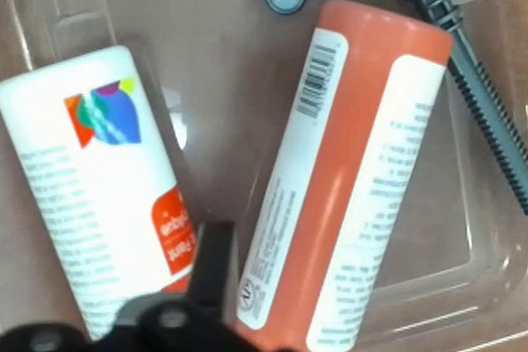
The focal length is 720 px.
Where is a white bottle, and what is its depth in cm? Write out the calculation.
Location: (73, 107)
Opposite edges: (41, 212), (169, 164)
Size in pixels = √((169 − 41)² + (212 − 164)²) = 137 px
Actual size ≈ 5.0 cm
Depth = focal length × actual size ÷ size in pixels = 720 × 5.0 ÷ 137 = 26.3 cm
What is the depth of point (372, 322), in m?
0.330
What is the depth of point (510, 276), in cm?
33.2
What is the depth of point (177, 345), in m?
0.108
